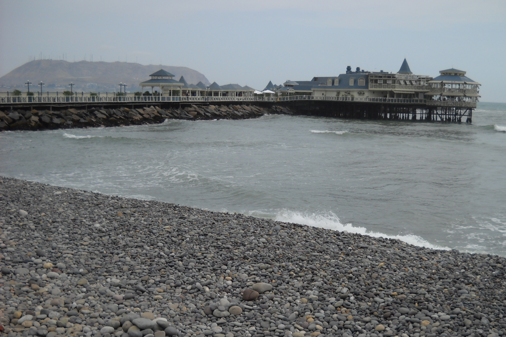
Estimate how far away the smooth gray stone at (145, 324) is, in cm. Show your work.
Edge pixels: (132, 323), (156, 323)
Actual span ≈ 18.4 cm
Apparent span = 156 - 132 = 24 px
Focal length ≈ 670 px
Depth = focal length × actual span / apparent span = 670 × 18.4 / 24 = 513.7 cm
